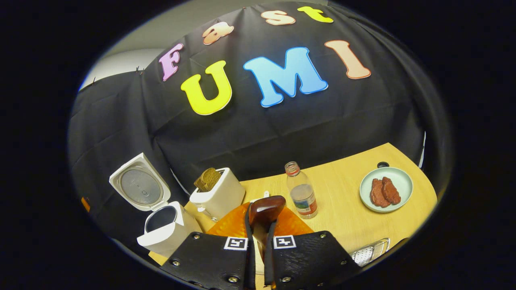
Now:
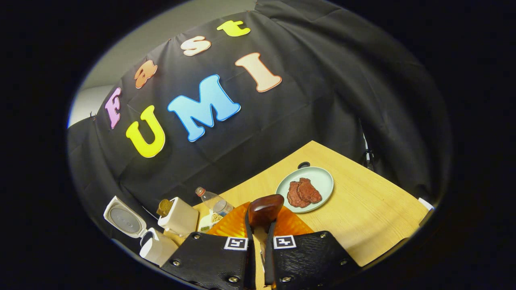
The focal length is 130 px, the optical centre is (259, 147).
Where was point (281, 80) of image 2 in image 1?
[370, 74]
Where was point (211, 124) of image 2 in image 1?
[292, 94]
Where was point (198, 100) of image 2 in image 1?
[282, 66]
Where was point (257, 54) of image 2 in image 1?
[346, 43]
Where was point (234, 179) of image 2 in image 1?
[297, 163]
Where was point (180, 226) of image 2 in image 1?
[219, 206]
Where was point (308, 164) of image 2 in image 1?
[386, 165]
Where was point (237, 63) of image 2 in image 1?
[327, 44]
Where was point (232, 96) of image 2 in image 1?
[320, 73]
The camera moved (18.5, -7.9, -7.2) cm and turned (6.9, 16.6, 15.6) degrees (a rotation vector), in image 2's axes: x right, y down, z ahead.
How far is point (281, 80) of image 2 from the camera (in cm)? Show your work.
Same point in image 1: (370, 74)
Lens distortion: too large to triangulate
Depth by eye ~ 62.2 cm
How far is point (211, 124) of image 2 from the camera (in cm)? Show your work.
Same point in image 1: (292, 94)
Lens distortion: too large to triangulate
Depth by eye ~ 66.3 cm
